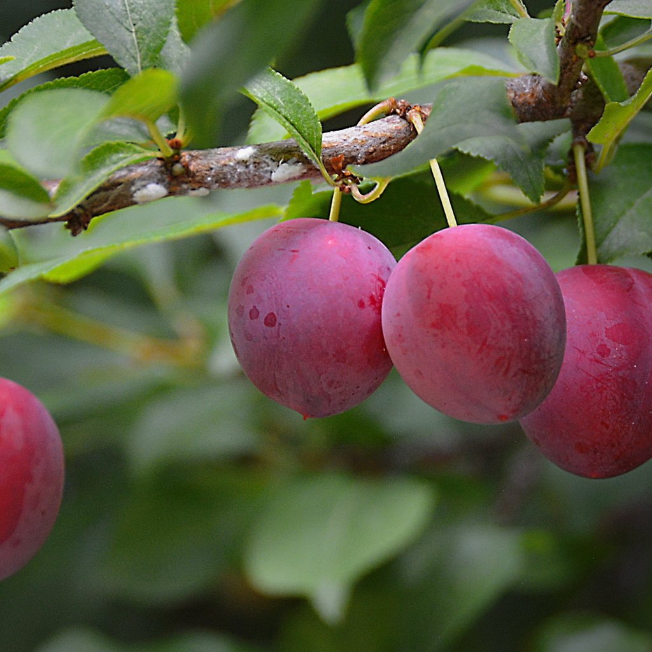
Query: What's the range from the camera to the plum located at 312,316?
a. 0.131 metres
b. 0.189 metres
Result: b
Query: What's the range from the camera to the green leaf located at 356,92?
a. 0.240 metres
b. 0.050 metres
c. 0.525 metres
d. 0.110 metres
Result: a
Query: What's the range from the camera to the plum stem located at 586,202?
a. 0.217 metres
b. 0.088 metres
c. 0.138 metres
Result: a
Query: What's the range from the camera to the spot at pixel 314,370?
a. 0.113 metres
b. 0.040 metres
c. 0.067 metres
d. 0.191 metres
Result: d
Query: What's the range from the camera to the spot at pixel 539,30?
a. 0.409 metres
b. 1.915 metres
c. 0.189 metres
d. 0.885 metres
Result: c
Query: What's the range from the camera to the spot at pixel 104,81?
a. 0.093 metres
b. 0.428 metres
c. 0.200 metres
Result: c
